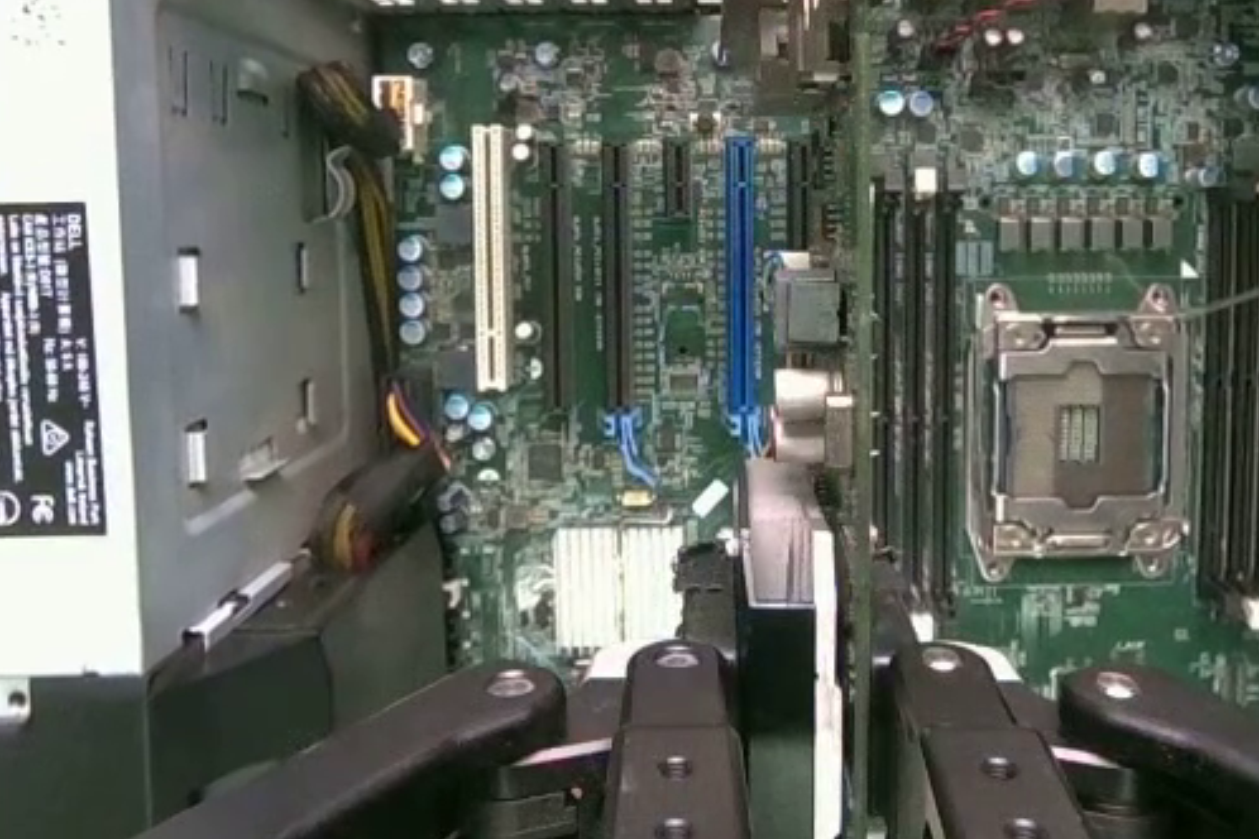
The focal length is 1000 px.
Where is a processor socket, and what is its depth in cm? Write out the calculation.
Location: (1078, 398)
Edge pixels: (1076, 314), (1076, 557)
Span in the image = 557 − 314 = 243 px
Real span ≈ 8.3 cm
Depth = focal length × real span / span in the image = 1000 × 8.3 / 243 = 34.2 cm
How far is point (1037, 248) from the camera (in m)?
0.34
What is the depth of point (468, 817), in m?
0.09
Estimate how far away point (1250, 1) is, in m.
0.33
